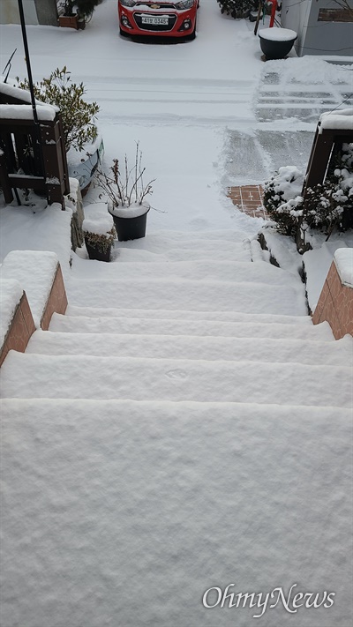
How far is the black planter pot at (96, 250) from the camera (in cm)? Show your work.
Edges: (84, 238), (110, 260)
Actual size ≈ 33.6 cm
Size in the image = √((110 − 84)² + (260 − 238)²) = 34 px
Focal length ≈ 500 px
Distance = focal length × actual size ÷ size in the image = 500 × 33.6 ÷ 34 = 494.1 cm
